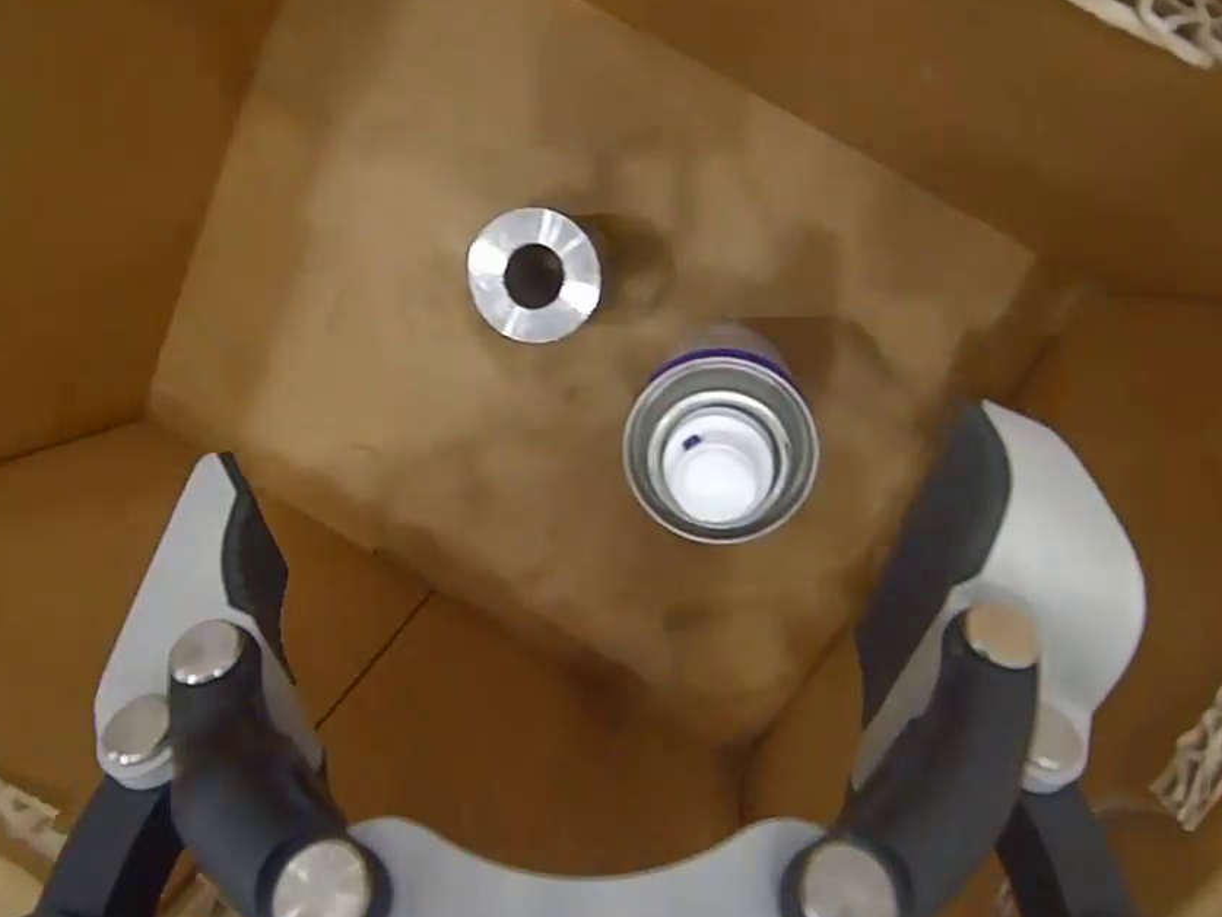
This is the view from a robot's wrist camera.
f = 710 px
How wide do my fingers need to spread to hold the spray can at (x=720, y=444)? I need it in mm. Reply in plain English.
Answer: A gripper closing on the spray can at (x=720, y=444) needs an opening of about 44 mm.
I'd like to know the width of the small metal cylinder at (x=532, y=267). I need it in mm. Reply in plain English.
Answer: A gripper closing on the small metal cylinder at (x=532, y=267) needs an opening of about 42 mm.
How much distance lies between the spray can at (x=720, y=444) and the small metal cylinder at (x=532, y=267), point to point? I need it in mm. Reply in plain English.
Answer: Between the spray can at (x=720, y=444) and the small metal cylinder at (x=532, y=267), the distance is 101 mm.
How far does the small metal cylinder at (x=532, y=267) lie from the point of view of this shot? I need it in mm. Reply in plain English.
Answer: From the lens, the small metal cylinder at (x=532, y=267) is about 228 mm away.
